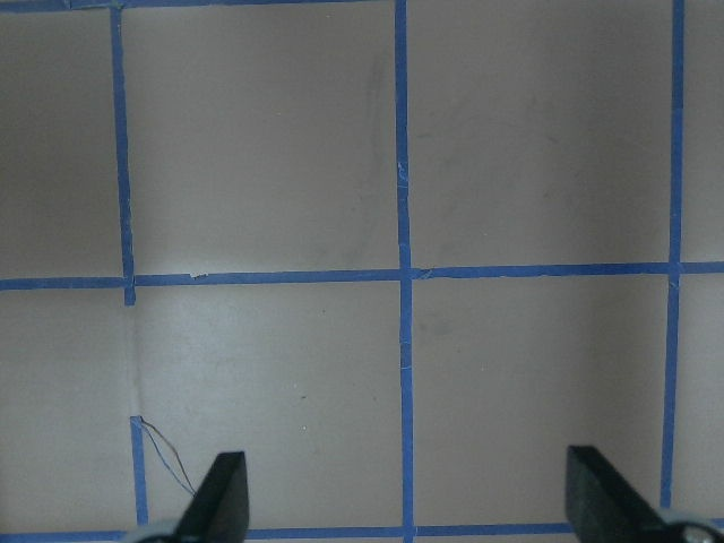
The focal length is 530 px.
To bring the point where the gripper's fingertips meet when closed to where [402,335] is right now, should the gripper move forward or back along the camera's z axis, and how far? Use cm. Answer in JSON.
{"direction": "forward", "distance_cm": 31.2}

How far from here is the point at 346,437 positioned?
0.481m

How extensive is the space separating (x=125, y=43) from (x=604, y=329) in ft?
1.603

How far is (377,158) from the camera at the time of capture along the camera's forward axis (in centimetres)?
45.8

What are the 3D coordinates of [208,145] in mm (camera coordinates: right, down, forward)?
(-135, -110, 457)

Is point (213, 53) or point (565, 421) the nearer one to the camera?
point (213, 53)

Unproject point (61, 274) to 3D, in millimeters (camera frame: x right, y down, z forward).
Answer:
(-269, 2, 468)

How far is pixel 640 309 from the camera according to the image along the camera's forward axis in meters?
0.470

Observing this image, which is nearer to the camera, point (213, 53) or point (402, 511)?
point (213, 53)

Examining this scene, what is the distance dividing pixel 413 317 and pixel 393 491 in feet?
0.537

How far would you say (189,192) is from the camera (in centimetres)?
46.1

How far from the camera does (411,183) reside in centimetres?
46.0

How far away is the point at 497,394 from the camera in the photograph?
47.7cm

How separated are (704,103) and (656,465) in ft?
1.073

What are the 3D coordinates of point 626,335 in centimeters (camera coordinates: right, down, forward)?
(23.5, 5.7, 47.2)

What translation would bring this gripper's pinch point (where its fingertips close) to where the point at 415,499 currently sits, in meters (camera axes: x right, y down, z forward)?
(0.036, 0.153, 0.326)

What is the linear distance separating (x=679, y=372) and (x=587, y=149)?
0.218m

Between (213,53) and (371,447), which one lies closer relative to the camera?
(213,53)

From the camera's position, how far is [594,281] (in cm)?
46.8

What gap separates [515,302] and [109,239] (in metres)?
0.364

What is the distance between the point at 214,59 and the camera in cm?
45.1

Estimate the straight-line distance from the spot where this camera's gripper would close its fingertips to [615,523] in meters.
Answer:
0.062

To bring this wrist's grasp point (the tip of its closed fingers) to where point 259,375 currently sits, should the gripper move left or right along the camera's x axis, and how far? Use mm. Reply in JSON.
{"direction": "left", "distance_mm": 106}

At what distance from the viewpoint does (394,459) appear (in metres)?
0.483

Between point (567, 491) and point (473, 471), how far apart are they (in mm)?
362
